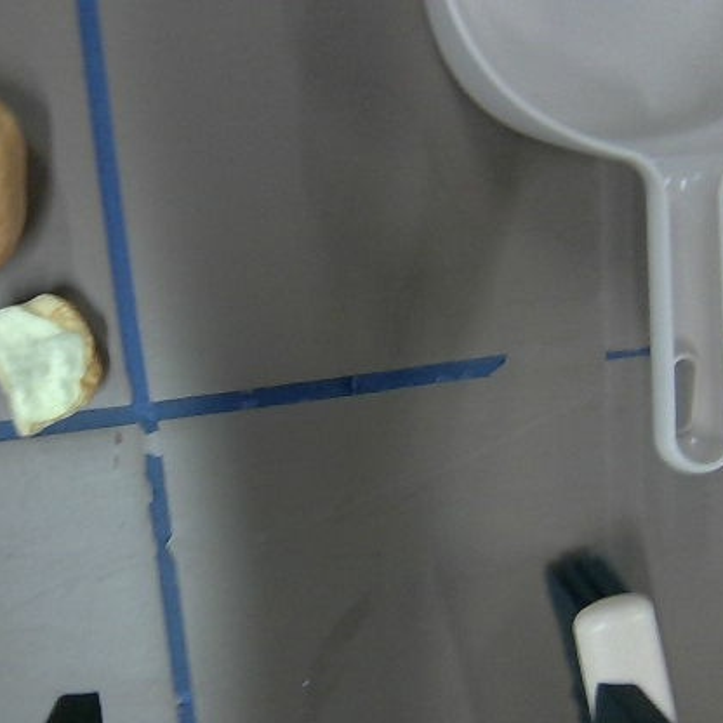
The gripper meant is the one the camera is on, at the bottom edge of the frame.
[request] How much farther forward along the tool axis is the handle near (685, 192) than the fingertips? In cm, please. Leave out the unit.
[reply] 20.1
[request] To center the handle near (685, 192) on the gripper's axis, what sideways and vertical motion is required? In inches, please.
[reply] 6.3 to the right; 5.2 up
